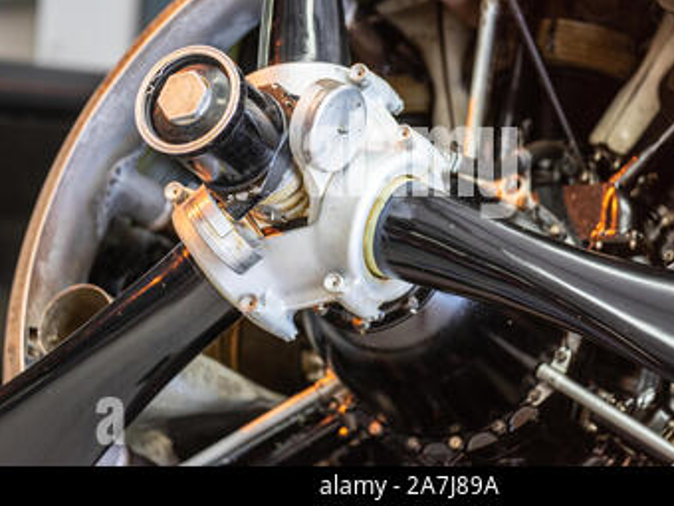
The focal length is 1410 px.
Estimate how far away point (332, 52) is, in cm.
188.8
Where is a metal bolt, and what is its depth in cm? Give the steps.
Pixel: (185, 98)
Edge pixels: (169, 120), (201, 74)
Apparent size = sqrt((201 - 169)**2 + (120 - 74)**2) = 56 px
Physical size ~ 6.2 cm
Depth = focal length * physical size / apparent size = 1410 * 6.2 / 56 = 156.1 cm
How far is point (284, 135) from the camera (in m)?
1.687
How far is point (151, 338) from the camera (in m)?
1.805
